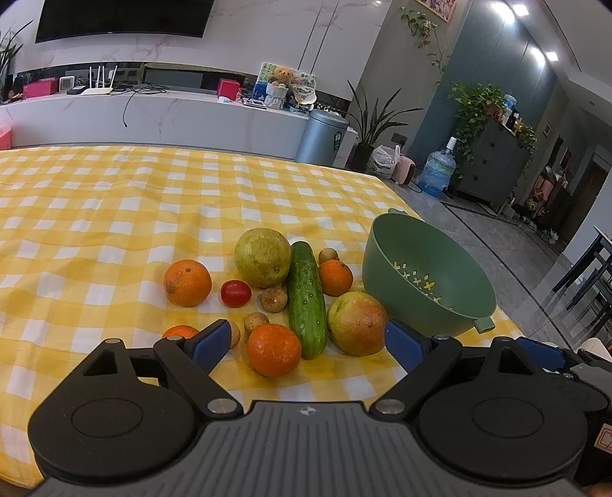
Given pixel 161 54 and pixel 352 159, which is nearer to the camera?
pixel 161 54

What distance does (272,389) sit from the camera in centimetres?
22.6

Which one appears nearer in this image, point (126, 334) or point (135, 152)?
point (126, 334)

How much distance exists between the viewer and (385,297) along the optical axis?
11.87 inches

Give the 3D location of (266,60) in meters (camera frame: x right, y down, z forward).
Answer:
(-0.276, -1.290, 1.560)

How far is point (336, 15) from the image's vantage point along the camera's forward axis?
4.752 feet

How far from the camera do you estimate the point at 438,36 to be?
169.2cm

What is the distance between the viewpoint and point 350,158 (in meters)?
2.064

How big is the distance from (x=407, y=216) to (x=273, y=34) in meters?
1.769

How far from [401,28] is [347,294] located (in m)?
2.330

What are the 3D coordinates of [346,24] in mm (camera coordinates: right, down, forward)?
(271, -1620, 1512)

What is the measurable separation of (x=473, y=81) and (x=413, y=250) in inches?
106.36

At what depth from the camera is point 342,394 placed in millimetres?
241

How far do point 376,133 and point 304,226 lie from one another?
5.916 ft

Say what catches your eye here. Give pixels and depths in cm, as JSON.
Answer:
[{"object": "orange", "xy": [187, 283], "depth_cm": 24.7}, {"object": "cucumber", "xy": [306, 299], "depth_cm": 27.8}, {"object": "reddish-green mango", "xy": [357, 323], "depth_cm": 25.4}, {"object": "large green pomelo-like citrus", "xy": [262, 257], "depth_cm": 27.9}, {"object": "yellow-checked tabletop", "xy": [115, 198], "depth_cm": 34.7}, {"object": "cherry tomato", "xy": [236, 293], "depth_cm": 27.6}]

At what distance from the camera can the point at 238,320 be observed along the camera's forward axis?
0.272 m

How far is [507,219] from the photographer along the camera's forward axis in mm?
3028

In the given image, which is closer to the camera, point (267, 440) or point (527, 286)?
point (267, 440)
